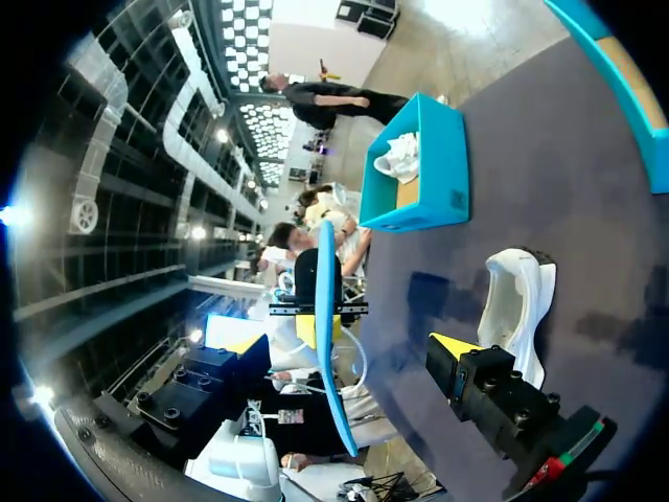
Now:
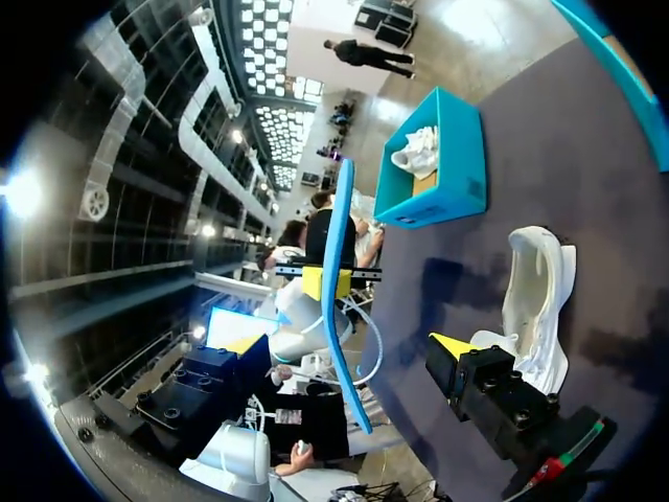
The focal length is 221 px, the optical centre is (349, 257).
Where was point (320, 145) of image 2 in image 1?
[306, 140]
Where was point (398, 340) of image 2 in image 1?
[389, 346]
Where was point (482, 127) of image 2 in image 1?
[466, 132]
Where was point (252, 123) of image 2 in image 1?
[237, 122]
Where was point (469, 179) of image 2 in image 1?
[452, 191]
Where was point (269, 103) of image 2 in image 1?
[253, 100]
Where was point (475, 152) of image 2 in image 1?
[457, 161]
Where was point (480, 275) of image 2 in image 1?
[463, 289]
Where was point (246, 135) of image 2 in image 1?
[231, 134]
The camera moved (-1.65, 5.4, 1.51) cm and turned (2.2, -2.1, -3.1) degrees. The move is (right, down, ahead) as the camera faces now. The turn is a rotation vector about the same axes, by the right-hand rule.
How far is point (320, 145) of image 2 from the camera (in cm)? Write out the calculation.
Match in image 1: (306, 140)
Lens distortion: too large to triangulate
Estimated depth: about 710.5 cm
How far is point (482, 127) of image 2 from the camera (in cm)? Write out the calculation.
Match in image 1: (466, 132)
Lens distortion: too large to triangulate
Estimated depth: about 41.4 cm
